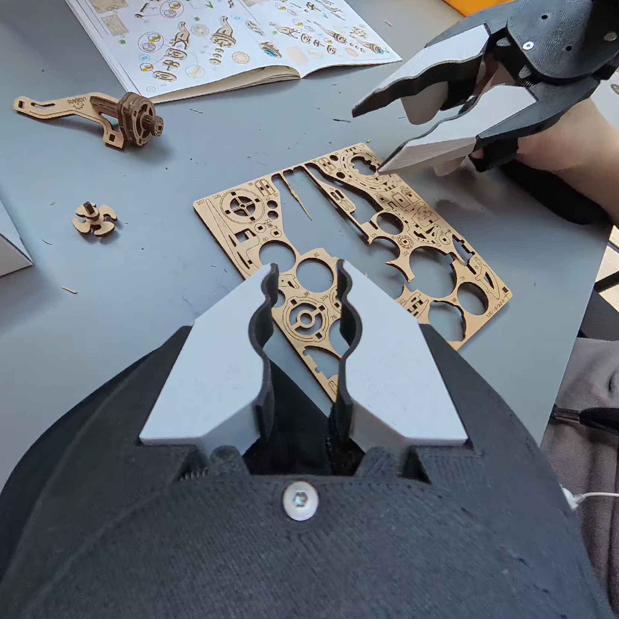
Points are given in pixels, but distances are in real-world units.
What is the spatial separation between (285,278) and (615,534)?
24.5 centimetres

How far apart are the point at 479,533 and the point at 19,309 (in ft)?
0.669

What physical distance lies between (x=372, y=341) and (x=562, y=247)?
11.94 inches

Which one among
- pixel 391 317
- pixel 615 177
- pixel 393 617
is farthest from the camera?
pixel 615 177

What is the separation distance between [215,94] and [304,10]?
0.604ft

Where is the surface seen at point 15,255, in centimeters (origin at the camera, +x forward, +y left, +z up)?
(14.7, 14.5, 2.7)

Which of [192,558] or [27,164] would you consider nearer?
[192,558]

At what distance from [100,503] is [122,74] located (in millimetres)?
292

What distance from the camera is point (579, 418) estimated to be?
216 millimetres

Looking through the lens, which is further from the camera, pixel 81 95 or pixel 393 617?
pixel 81 95

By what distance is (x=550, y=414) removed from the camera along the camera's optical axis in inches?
9.02

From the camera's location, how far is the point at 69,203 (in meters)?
0.177

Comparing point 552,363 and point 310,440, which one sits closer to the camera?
point 310,440

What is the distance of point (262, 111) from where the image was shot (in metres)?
0.247

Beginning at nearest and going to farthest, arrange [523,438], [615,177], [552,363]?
1. [523,438]
2. [552,363]
3. [615,177]

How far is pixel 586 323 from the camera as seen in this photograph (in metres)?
0.422

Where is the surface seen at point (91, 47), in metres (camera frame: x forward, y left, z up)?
(0.223, 0.171, 0.206)

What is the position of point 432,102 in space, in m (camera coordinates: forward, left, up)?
(0.237, -0.103, 0.172)

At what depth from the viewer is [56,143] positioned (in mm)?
188

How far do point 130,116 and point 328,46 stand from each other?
234 millimetres

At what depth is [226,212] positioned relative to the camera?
200 mm

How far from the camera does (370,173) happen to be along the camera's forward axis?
25.3 centimetres

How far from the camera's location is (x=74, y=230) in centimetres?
17.2
